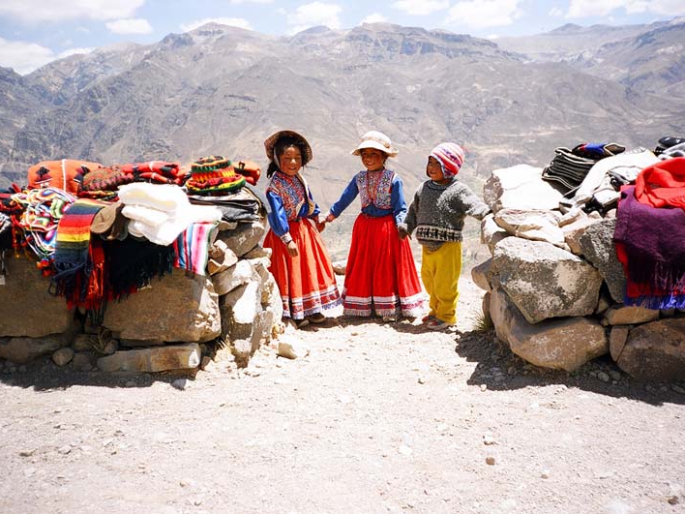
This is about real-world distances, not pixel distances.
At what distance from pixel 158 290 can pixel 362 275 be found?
189cm

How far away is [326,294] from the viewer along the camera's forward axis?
4.47 meters

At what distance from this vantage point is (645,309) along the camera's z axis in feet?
9.84

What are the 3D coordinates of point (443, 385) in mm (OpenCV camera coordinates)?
(689, 875, 3284)

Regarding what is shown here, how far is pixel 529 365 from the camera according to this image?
3.29 metres

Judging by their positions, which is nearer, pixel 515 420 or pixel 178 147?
pixel 515 420

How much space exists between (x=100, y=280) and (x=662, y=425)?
3.38 meters

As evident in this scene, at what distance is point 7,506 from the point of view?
2132 mm

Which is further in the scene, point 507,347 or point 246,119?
point 246,119

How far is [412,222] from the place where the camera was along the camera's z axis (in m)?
4.35

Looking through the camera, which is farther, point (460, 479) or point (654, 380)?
point (654, 380)

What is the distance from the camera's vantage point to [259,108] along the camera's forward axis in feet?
260

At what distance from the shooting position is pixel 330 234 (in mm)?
35306

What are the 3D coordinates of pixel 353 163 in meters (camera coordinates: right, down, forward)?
(1.32, -11.02, 56.86)

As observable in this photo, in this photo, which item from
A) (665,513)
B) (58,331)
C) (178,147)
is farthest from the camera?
(178,147)

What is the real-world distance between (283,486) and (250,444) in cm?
39

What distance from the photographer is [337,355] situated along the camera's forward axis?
385cm

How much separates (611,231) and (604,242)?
0.25ft

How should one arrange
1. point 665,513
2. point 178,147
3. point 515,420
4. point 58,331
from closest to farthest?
point 665,513
point 515,420
point 58,331
point 178,147

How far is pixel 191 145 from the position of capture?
72.5 metres

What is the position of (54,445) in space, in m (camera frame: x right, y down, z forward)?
(-1.49, 0.98, 2.54)

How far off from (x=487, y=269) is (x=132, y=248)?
267 cm

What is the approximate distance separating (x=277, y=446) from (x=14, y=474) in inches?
48.8
